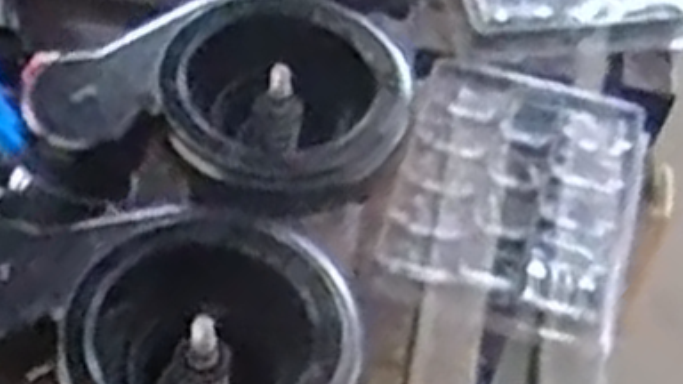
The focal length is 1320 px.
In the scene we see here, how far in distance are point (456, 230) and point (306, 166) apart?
0.198 meters

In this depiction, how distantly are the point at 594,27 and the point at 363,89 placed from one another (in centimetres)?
32.6

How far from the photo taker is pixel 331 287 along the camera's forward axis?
0.525 metres

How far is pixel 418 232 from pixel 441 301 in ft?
0.146

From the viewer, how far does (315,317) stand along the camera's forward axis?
0.508m

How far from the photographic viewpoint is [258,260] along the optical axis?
52.6 centimetres

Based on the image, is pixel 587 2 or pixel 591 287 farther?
pixel 587 2

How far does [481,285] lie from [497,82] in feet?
0.480

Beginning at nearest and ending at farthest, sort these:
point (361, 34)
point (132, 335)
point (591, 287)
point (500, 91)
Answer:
point (132, 335)
point (361, 34)
point (591, 287)
point (500, 91)

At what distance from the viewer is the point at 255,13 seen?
2.004ft

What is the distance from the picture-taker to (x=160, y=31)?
0.599 m

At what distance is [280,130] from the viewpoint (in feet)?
1.961

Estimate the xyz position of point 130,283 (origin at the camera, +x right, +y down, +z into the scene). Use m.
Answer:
(-0.085, 0.037, 0.528)

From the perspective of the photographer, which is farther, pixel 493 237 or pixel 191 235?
pixel 493 237

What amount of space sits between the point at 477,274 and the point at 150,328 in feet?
0.832

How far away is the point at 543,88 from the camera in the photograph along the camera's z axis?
0.815m

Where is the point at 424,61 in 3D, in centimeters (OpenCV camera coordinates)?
(5.2, -8.2, 82.4)

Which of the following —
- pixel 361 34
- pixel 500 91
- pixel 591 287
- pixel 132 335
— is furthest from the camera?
pixel 500 91

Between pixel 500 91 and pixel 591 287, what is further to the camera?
pixel 500 91

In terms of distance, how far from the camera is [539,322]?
0.730 metres

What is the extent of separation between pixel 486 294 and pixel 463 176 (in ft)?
0.259

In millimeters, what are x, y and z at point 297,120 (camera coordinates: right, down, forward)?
(-20, -33, 596)

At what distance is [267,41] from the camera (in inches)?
23.94
